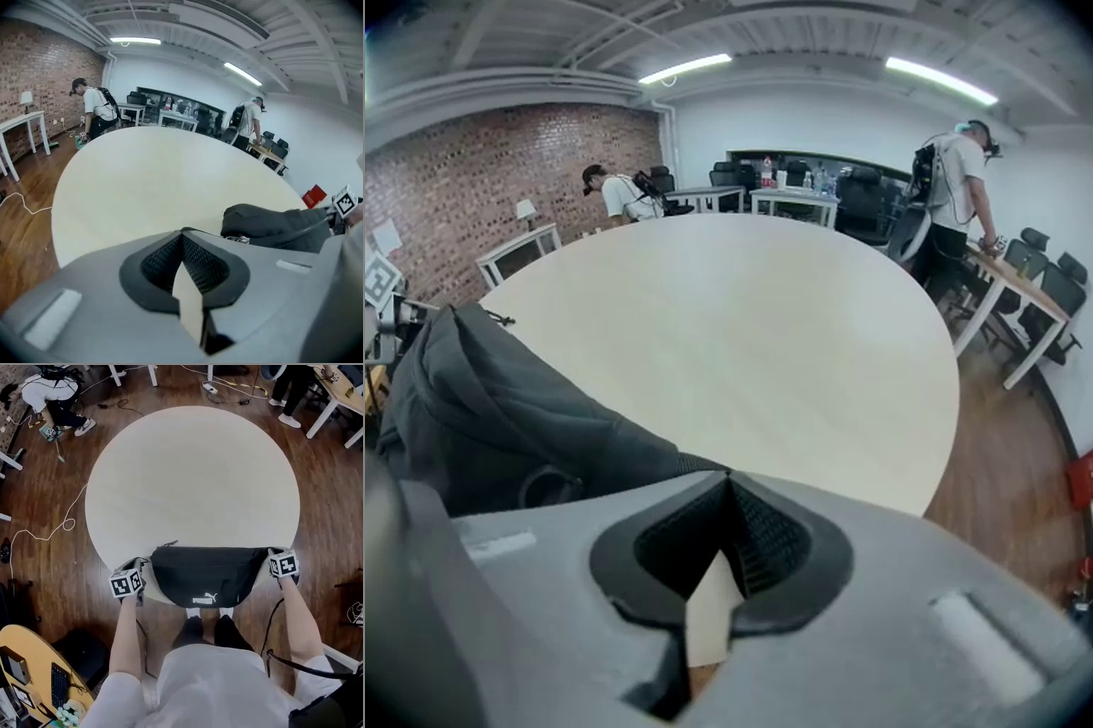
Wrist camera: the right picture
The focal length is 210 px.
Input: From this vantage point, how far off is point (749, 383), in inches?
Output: About 7.0 in
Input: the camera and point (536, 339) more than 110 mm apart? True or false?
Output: True
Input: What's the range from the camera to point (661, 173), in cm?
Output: About 274.1 cm
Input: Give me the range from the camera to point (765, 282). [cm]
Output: About 30.4 cm
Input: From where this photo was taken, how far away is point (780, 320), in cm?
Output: About 23.8 cm
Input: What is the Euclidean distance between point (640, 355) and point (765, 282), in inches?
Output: About 8.0 in
